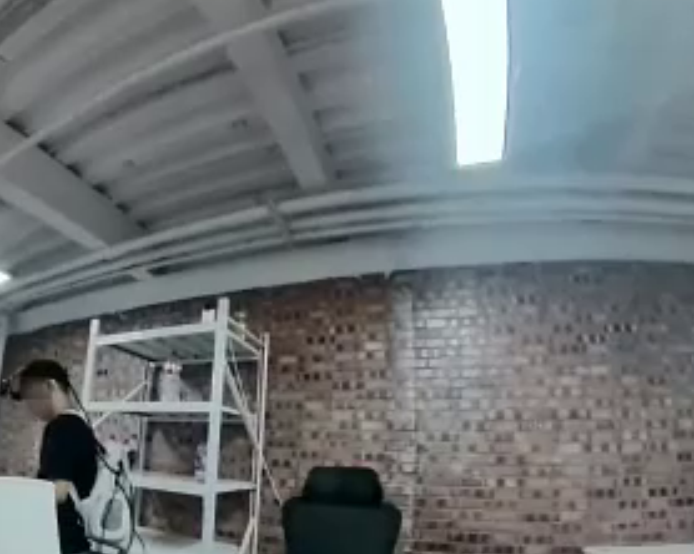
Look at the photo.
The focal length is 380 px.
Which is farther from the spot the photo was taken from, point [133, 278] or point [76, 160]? point [133, 278]
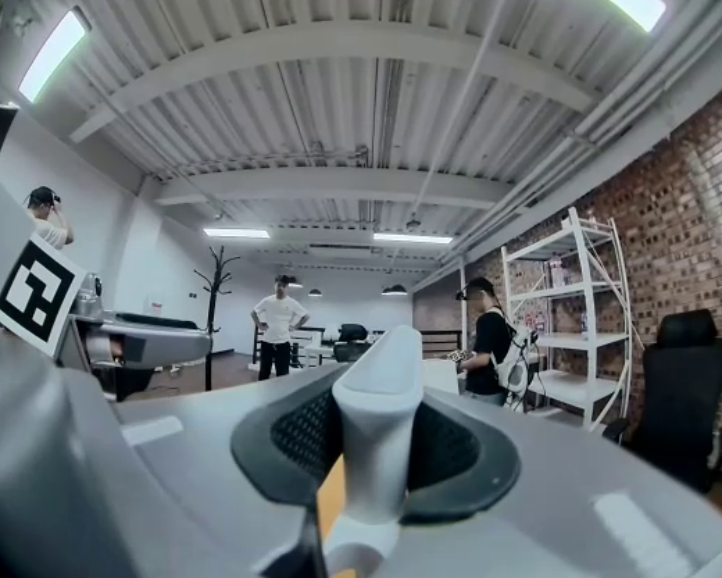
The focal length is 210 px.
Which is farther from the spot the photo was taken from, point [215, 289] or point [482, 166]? point [482, 166]
